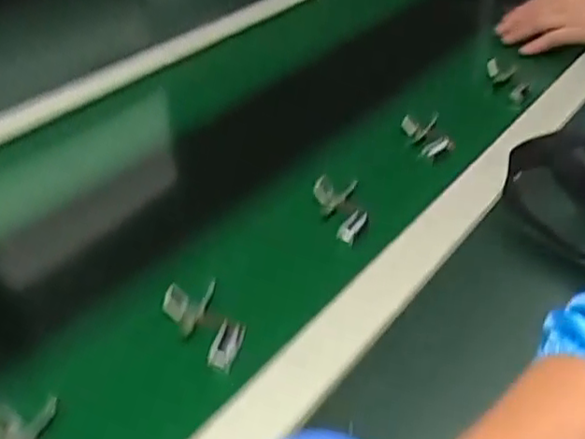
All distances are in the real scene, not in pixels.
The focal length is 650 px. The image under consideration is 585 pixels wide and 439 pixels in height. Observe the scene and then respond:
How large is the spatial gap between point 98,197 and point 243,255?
26.8cm

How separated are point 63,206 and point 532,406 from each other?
1031 mm

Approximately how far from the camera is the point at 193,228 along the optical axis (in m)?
1.170

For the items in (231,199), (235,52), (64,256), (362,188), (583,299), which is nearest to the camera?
(583,299)

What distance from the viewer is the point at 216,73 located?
2.871 feet

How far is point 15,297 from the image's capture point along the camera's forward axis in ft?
4.147

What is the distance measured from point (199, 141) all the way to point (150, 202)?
0.189m

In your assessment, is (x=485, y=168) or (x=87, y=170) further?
(x=87, y=170)

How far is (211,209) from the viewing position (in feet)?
3.709

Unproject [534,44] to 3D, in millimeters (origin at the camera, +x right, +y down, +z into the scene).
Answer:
(292, -212, 767)

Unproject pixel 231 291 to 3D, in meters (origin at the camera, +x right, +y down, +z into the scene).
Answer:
(-0.115, 0.136, 1.249)

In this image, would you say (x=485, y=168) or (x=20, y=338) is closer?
(x=485, y=168)

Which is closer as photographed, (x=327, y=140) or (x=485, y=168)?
(x=485, y=168)

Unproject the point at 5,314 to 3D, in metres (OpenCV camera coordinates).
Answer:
(-0.540, 0.177, 1.279)

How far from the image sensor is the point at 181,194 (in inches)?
44.19

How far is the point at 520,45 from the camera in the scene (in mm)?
773

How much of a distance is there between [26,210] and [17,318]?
248 mm

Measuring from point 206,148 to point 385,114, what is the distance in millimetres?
337

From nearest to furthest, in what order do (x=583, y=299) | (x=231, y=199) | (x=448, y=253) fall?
(x=583, y=299) < (x=448, y=253) < (x=231, y=199)

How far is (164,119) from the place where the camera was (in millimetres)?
1013

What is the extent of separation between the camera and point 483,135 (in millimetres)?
712

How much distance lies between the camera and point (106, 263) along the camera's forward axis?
1.250 metres

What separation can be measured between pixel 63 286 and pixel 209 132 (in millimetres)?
489
